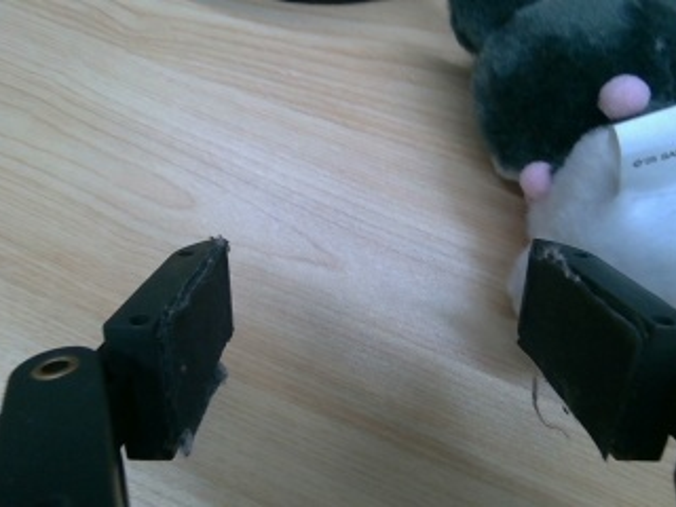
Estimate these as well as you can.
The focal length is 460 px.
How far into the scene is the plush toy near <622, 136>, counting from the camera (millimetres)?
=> about 89 millimetres
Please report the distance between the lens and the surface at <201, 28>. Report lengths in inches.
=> about 6.9 inches
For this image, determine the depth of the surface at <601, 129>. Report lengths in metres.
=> about 0.112 metres
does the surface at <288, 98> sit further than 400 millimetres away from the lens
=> nope
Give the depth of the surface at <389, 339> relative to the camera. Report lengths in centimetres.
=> about 13.1 centimetres
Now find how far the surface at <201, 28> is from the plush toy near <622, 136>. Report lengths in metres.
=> about 0.152 metres
